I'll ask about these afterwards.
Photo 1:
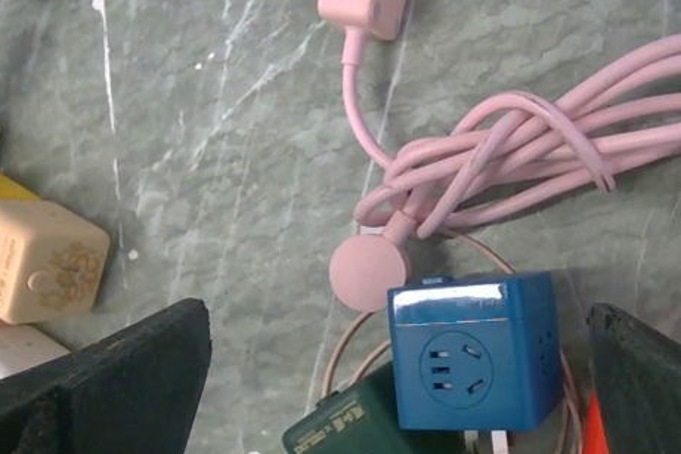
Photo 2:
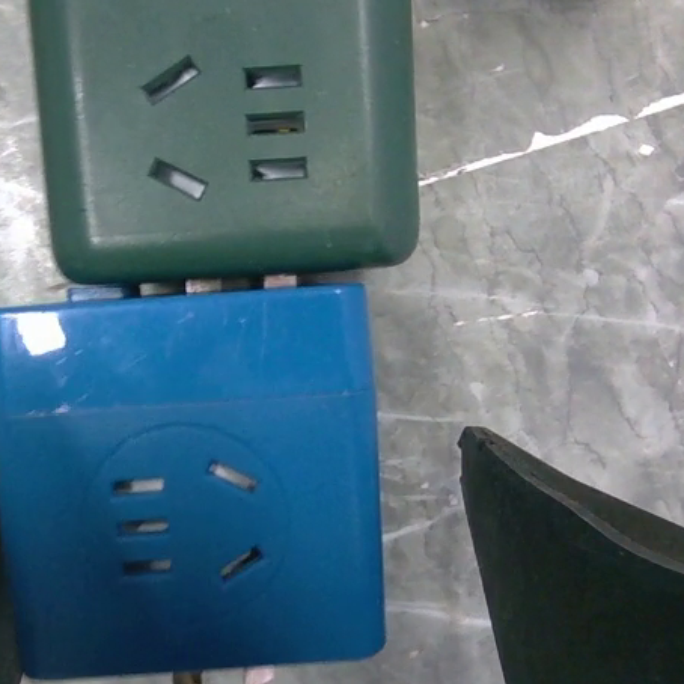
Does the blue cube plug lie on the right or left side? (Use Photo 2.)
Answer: left
